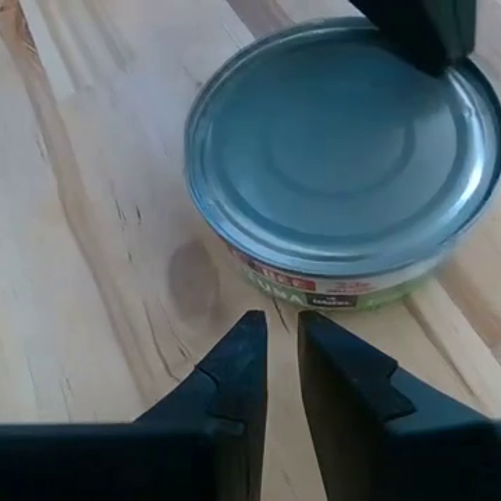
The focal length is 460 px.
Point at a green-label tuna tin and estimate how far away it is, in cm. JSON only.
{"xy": [344, 146], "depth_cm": 11.7}
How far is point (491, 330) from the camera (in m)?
0.125
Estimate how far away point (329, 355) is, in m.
0.080
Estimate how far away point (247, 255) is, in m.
0.111
